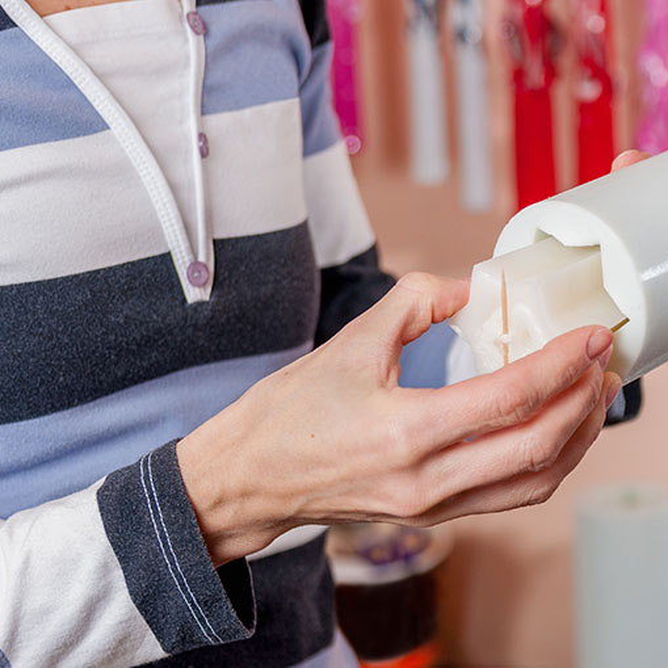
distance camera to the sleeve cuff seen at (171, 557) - 71 centimeters.
